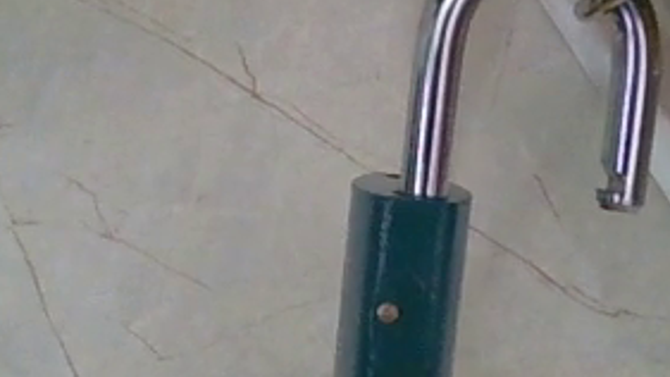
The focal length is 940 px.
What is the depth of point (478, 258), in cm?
13.2
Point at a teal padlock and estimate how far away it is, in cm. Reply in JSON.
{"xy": [399, 328], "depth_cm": 8.4}
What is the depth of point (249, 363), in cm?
13.2
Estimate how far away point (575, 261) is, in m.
0.132
